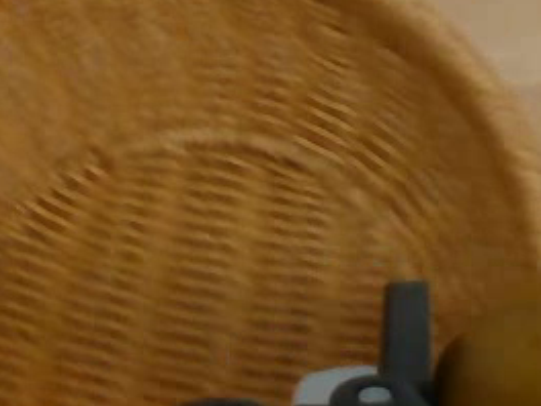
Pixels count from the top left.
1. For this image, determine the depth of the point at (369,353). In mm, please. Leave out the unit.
351
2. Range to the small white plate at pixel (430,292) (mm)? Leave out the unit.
Can't see any small white plate.
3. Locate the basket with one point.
(130,140)
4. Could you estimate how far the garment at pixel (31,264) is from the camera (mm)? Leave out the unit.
Not visible.
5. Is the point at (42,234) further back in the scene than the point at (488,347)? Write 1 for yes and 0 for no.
1
